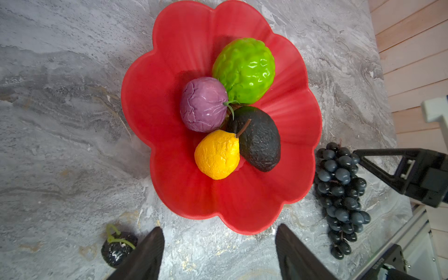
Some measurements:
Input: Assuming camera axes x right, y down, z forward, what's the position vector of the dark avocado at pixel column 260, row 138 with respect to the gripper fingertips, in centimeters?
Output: (4.8, -5.7, 8.9)
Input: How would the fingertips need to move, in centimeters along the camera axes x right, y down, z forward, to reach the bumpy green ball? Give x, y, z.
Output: (2.8, -13.2, 7.5)
